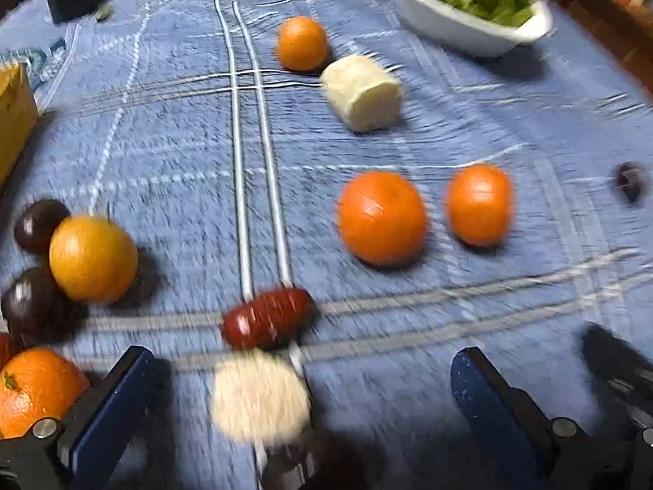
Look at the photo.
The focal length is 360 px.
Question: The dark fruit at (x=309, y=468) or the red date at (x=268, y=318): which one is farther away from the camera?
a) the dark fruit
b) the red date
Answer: b

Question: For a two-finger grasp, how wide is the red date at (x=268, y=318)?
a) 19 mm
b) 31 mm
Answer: a

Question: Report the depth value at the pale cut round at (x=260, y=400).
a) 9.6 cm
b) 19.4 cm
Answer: a

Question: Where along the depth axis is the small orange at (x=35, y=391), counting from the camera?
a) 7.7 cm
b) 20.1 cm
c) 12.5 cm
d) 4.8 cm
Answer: a

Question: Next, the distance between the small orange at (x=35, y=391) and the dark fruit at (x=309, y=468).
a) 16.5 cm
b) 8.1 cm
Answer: b

